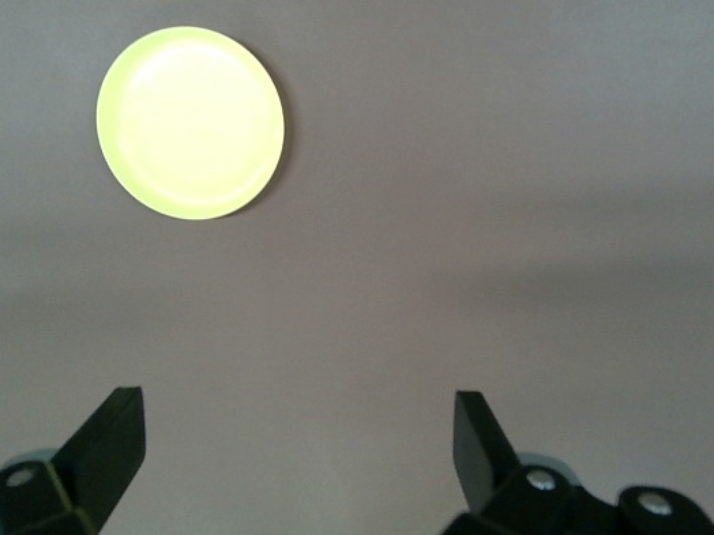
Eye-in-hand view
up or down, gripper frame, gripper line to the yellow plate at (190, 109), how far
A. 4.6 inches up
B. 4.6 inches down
A
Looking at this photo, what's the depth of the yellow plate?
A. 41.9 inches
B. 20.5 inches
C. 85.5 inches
B
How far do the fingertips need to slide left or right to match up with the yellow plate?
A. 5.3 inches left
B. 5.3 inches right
A
